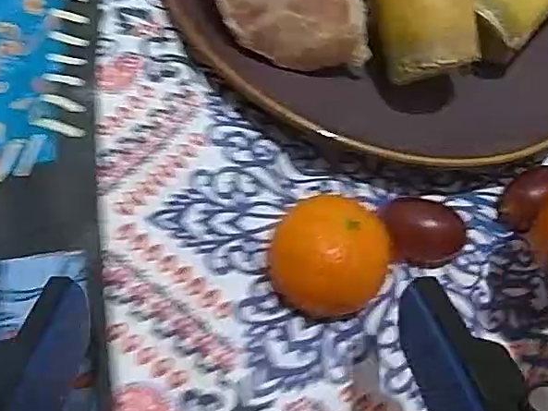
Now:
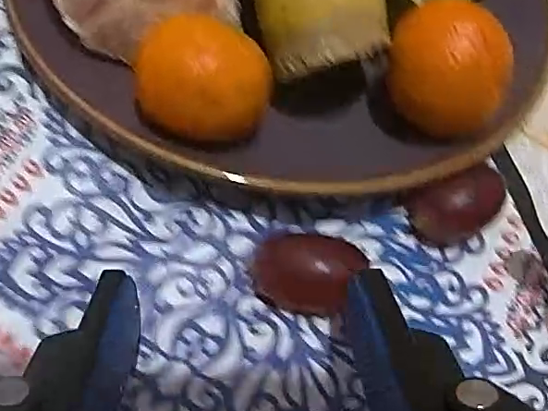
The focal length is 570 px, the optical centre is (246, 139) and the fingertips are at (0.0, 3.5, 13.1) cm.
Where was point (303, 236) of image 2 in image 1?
[416, 201]
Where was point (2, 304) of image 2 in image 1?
[179, 243]
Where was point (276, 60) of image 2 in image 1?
[395, 63]
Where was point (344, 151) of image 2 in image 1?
[447, 134]
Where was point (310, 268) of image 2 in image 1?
[421, 225]
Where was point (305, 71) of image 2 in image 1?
[421, 73]
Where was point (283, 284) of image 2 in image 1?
[401, 238]
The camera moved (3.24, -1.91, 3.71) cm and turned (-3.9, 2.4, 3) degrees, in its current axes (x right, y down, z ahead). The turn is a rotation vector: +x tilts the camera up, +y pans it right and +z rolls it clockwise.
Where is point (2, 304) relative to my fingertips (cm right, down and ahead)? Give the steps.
Same point in image 1: (179, 243)
Lens distortion: too large to triangulate
Depth ~ 12.2 cm
Right of the camera ~ -5.8 cm
Down from the camera ~ 3.9 cm
Offset = (right, down, depth) - fingertips = (-5.8, 3.9, 12.2) - (0.0, 3.5, 13.1) = (-5.8, 0.4, -0.9) cm
Is that point where the fingertips would close? no
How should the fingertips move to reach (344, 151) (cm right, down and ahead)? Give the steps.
Same point in image 1: (447, 134)
Lens distortion: too large to triangulate
Depth ~ 14.9 cm
Right of the camera = (x - centre x) * depth / focal length = (344 - 246) * 14.9 / 570 = 2.6 cm
Down from the camera = (y - centre y) * depth / focal length = (151 - 139) * 14.9 / 570 = 0.3 cm
Offset = (right, down, depth) - fingertips = (2.6, 0.3, 14.9) - (0.0, 3.5, 13.1) = (2.6, -3.2, 1.8) cm
Is that point where the fingertips would close? no
